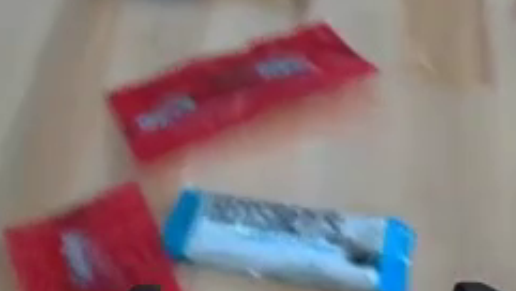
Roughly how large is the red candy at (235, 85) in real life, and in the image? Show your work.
Actual span ≈ 10.8 cm
Edge pixels: (123, 129), (343, 44)
Span in pixels = √((343 − 123)² + (129 − 44)²) = 236 px
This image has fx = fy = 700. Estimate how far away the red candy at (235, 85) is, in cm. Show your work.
Depth = focal length × actual span / span in pixels = 700 × 10.8 / 236 = 32.0 cm
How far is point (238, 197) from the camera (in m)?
0.278
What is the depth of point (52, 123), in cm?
30.3
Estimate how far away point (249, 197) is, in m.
0.278
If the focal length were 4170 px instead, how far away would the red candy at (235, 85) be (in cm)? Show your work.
Depth = focal length × actual span / span in pixels = 4170 × 10.8 / 236 = 190.8 cm
